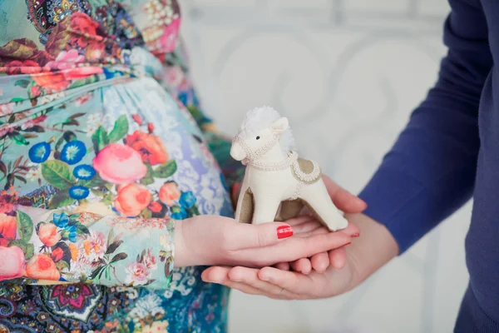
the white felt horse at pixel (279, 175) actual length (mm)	130
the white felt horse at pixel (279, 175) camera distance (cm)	69.4
